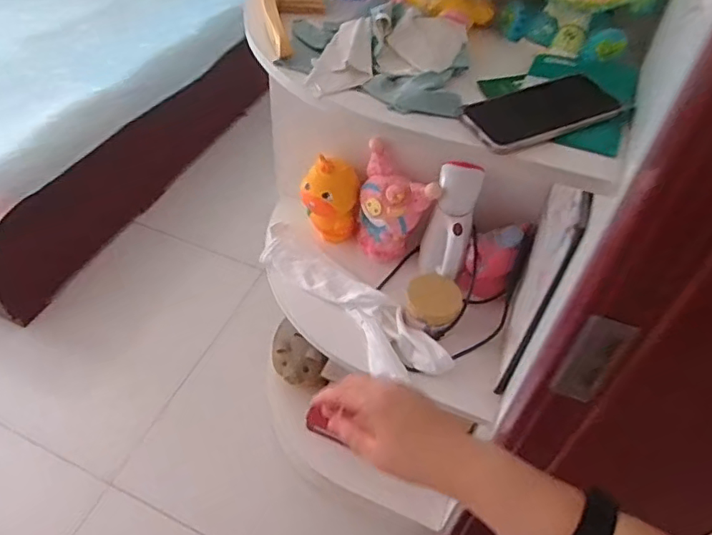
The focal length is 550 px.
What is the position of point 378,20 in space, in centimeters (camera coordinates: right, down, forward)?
(2.5, -28.4, 62.5)

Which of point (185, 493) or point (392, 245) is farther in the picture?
point (185, 493)

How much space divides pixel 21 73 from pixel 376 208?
4.335 ft

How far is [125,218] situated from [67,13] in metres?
0.86

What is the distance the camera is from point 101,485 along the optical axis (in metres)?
1.40

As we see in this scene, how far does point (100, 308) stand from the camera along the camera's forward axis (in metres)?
1.72

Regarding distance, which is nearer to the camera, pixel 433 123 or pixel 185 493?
pixel 433 123

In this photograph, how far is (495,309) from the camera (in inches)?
39.65

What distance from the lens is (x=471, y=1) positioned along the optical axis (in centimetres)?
70.7

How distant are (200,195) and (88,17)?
0.83 meters

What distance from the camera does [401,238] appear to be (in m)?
1.04

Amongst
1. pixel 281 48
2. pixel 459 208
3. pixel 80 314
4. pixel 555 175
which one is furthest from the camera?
pixel 80 314

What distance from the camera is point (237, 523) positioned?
1.50 m

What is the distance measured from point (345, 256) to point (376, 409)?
68.3cm

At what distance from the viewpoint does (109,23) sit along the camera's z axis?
1885mm

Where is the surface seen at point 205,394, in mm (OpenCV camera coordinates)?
(-447, 370, 1612)

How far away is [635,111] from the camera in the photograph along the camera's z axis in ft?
1.94

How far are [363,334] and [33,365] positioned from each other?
3.893 feet

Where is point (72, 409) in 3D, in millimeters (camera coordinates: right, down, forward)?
(-823, 409, 1566)

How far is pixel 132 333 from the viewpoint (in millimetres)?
1722

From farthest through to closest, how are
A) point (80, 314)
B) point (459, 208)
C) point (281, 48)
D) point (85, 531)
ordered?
point (80, 314)
point (85, 531)
point (459, 208)
point (281, 48)

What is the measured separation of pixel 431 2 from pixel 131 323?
1.41 m

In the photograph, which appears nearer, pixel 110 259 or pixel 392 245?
pixel 392 245
